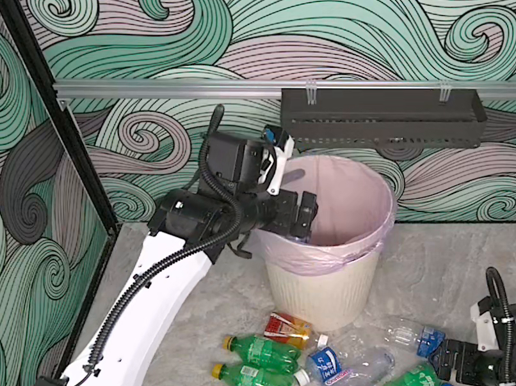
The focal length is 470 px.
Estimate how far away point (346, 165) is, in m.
0.950
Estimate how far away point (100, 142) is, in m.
1.089
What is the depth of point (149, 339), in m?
0.473
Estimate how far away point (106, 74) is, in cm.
96.4
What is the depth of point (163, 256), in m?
0.485
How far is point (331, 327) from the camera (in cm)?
99.6
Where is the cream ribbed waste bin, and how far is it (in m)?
(342, 301), 0.937 m
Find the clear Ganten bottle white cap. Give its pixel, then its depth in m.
(350, 367), 0.921 m
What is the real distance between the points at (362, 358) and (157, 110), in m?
0.697
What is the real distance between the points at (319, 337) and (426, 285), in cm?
31.2
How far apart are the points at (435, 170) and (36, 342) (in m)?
0.974
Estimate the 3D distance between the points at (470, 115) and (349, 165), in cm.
27.5
